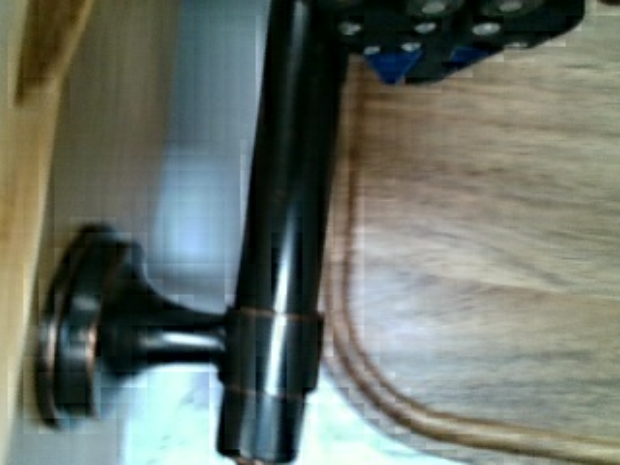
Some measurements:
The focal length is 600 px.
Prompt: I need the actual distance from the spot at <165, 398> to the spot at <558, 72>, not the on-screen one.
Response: 19.2 centimetres

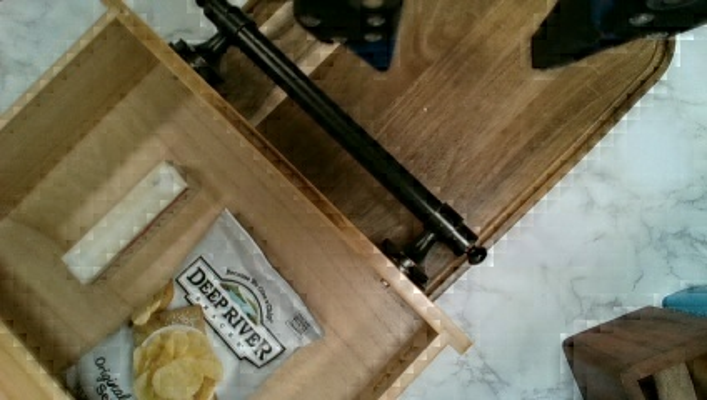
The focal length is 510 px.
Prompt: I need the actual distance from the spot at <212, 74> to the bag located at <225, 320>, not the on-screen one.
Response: 19.4 centimetres

